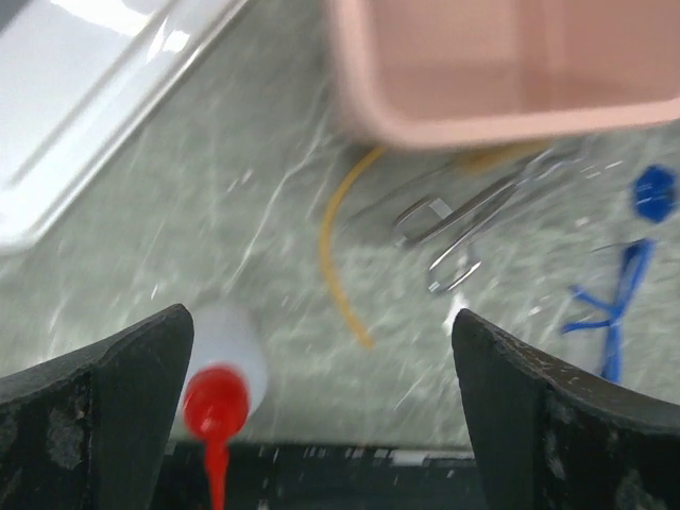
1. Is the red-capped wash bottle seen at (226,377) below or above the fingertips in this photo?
below
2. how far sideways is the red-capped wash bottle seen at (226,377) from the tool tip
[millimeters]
left 52 millimeters
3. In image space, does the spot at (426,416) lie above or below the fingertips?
below
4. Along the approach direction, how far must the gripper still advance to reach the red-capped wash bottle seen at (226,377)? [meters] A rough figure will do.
0.02 meters
